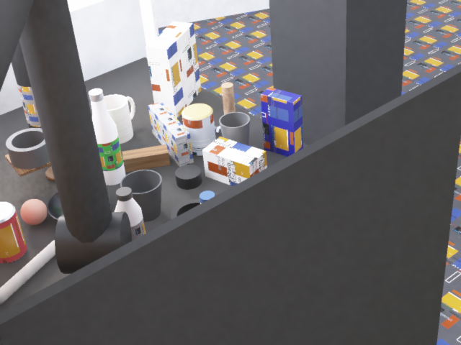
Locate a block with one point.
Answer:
[145, 158]

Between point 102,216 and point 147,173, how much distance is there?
0.373 m

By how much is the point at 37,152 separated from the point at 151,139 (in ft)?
1.047

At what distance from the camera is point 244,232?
1.132 m

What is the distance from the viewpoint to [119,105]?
1907 mm

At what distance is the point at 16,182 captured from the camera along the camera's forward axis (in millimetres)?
1781

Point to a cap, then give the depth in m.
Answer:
(188,177), 1.691 m

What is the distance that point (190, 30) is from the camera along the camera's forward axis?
77.12 inches

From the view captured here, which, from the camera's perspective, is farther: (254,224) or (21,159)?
(21,159)

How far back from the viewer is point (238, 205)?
1097 mm

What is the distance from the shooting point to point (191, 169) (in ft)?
5.630

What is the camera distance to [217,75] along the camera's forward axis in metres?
4.047

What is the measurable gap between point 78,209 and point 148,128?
72.4cm

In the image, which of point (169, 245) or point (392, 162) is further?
point (392, 162)

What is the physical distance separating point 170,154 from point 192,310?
74.2 centimetres

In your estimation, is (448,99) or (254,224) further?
(448,99)

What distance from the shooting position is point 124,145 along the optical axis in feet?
6.163

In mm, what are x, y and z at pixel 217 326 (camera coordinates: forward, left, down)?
(1185, 21, 245)

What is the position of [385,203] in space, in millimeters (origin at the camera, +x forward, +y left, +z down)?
(1356, -280, 57)
